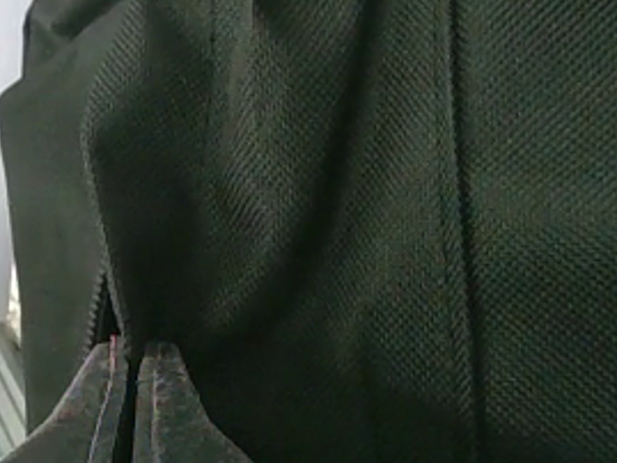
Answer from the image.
How far is the spot at pixel (503, 143) from me, looking through this camera?
A: 1.5 cm
B: 3.2 cm
C: 6.8 cm
D: 14.2 cm
-> D
How far is the spot at pixel (246, 425) from me, looking through this camera?
A: 11.1 cm
B: 23.1 cm
C: 16.0 cm
-> C
How far is the spot at pixel (549, 443) from me, looking through this camera?
A: 13.6 cm
B: 29.1 cm
-> A
How far is the spot at pixel (283, 67) from me, looking through this camera?
A: 15.6 cm
B: 22.3 cm
-> A
How far is the spot at pixel (131, 356) from me, looking through this camera?
A: 19.2 cm
B: 13.5 cm
-> B
How far is the spot at pixel (141, 448) from me, looking through this camera?
A: 5.1 cm
B: 2.7 cm
C: 18.2 cm
D: 9.7 cm
-> D
